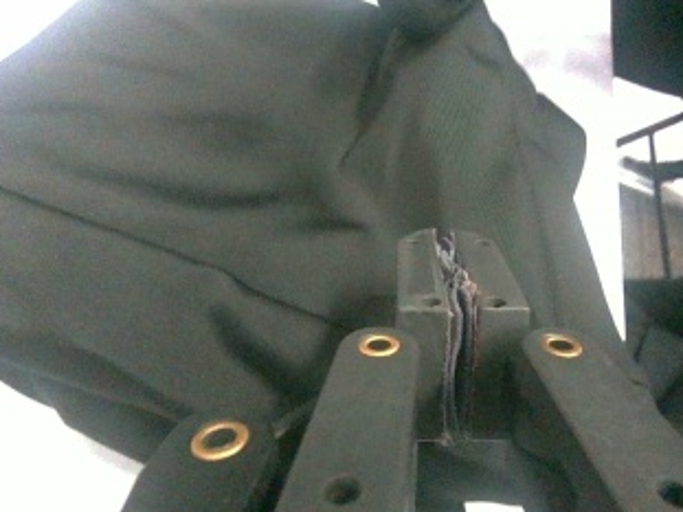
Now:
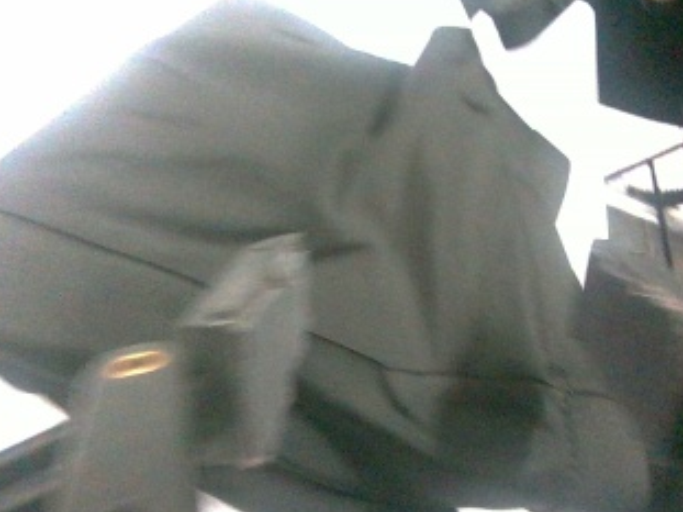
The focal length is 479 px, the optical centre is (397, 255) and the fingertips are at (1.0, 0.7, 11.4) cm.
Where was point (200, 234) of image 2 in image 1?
[186, 202]
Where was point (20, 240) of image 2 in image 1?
out of view
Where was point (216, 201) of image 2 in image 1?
[202, 165]
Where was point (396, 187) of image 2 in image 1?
[396, 153]
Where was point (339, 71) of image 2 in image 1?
[336, 20]
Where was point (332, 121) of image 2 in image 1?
[328, 77]
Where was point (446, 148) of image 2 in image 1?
[452, 105]
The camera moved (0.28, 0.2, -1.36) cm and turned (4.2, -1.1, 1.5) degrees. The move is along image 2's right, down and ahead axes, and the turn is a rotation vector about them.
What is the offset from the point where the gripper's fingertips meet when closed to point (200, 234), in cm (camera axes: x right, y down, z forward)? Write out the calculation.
In image 1: (186, 202)
Lens distortion: small
Corrected for the turn = (186, 202) rotated by (-4.2, 1.1, -1.5) degrees = (197, 243)
Parallax in y = 243 − 234 = 9 px, too small to triangulate
Depth by eye ≈ 15.5 cm
Right of the camera = (x − centre x) × depth / focal length = (200 − 397) × 15.5 / 479 = -6.4 cm
Down from the camera = (y − centre y) × depth / focal length = (234 − 255) × 15.5 / 479 = -0.7 cm
From the fingertips = (right, down, depth) − fingertips = (-6.4, -0.7, 15.5) − (1.0, 0.7, 11.4) = (-7.4, -1.4, 4.1) cm
Would the fingertips close on that exact spot? no
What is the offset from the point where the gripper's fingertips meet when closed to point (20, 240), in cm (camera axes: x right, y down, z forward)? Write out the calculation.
In image 1: out of view, so can't triangulate
Depth by eye ≈ 13.4 cm
Right of the camera ≈ -10.7 cm
Down from the camera ≈ -0.4 cm
From the fingertips = (right, down, depth) − fingertips = (-10.7, -0.4, 13.4) − (1.0, 0.7, 11.4) = (-11.7, -1.1, 2.0) cm
Would the fingertips close on that exact spot? no
